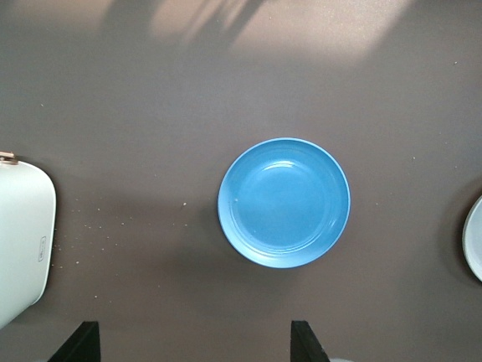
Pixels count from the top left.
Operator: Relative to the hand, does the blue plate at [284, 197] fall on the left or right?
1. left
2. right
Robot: 2
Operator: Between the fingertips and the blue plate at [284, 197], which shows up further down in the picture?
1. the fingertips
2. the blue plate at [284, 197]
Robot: 1
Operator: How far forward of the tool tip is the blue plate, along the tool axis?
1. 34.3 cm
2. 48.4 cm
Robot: 1
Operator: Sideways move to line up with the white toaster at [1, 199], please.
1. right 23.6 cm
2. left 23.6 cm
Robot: 2
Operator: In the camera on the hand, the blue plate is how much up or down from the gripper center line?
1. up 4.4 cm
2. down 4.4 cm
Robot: 1
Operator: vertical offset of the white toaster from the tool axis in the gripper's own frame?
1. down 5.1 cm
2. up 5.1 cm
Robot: 2
